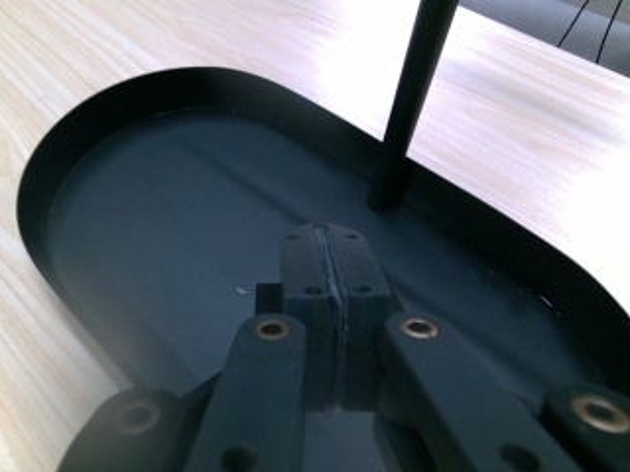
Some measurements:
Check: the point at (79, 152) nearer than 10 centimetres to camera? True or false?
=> false
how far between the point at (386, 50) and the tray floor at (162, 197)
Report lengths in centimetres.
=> 20.2
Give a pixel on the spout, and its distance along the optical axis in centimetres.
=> no spout visible
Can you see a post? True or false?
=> true
